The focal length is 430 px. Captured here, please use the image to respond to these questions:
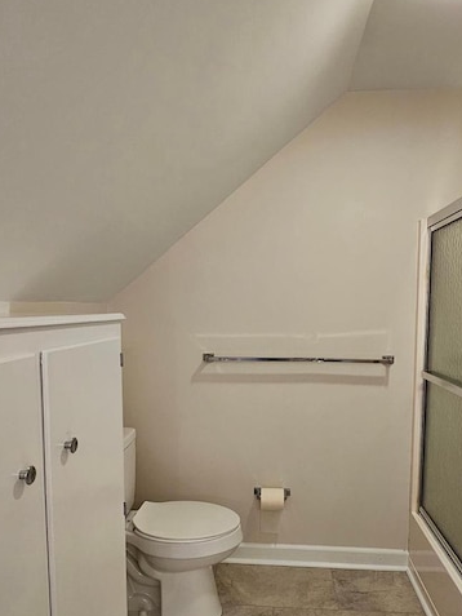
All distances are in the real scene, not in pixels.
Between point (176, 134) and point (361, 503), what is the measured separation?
5.83ft

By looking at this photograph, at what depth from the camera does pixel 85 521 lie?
999mm

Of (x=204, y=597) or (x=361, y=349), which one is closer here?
(x=204, y=597)

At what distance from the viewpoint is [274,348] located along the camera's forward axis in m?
2.01

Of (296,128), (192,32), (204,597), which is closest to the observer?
(192,32)

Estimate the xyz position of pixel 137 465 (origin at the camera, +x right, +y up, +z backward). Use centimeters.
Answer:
(-46, -80, -207)

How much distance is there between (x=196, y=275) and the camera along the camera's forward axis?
2.05 meters

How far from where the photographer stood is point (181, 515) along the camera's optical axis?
5.60 feet

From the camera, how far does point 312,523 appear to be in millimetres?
1976

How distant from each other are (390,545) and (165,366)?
1406 mm

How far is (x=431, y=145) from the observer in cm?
195

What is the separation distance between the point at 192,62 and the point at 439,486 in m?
1.80

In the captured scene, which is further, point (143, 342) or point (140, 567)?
point (143, 342)

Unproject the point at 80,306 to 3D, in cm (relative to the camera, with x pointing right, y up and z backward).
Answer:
(-64, -1, -188)

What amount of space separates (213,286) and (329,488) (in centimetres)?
113

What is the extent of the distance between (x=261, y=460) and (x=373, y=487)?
0.56 meters

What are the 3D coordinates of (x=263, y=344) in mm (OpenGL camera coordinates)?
(164, -188, -2017)

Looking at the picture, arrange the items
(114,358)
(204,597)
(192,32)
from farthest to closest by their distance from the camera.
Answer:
(204,597) → (114,358) → (192,32)

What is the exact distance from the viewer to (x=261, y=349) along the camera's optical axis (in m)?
2.02

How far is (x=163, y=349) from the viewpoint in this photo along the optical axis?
6.77ft

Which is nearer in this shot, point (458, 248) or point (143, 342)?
point (458, 248)

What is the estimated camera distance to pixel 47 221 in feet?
3.53

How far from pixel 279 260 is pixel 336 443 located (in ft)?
3.00
